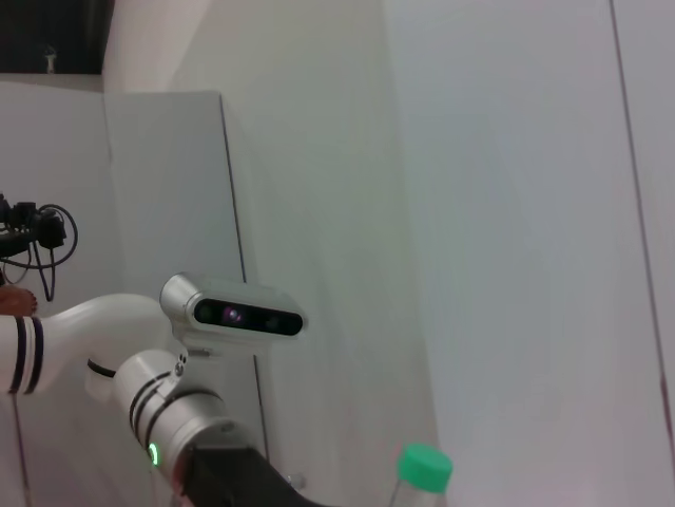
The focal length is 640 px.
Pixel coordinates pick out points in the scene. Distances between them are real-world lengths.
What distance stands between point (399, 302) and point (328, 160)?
41.9cm

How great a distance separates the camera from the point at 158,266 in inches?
80.99

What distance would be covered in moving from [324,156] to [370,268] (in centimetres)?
32.0

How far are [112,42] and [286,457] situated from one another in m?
3.055

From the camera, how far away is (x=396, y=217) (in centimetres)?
126.0

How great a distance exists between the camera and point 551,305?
666mm

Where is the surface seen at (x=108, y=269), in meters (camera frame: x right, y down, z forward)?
(-0.735, 0.044, 2.001)

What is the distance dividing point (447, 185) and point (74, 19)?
13.105 feet

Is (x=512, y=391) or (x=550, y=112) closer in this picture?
(x=550, y=112)

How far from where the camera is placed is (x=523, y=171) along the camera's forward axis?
684 millimetres

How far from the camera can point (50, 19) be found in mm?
4032

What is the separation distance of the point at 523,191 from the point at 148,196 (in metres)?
1.609

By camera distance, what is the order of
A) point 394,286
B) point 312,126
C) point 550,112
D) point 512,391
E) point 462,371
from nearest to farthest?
1. point 550,112
2. point 512,391
3. point 462,371
4. point 394,286
5. point 312,126

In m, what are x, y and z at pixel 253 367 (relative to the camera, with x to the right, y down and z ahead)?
(-0.304, 0.374, 2.145)

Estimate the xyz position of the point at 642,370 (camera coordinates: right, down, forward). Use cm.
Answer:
(26.3, 10.1, 56.8)

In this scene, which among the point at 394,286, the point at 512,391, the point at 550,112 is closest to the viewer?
the point at 550,112

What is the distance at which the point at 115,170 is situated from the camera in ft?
6.685

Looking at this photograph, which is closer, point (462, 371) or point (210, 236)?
point (462, 371)

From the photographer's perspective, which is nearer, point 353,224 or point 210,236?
point 353,224

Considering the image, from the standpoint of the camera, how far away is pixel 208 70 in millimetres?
2264

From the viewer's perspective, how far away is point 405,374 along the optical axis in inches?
50.39

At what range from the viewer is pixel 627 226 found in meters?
0.567

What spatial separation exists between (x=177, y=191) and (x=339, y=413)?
95.3 cm
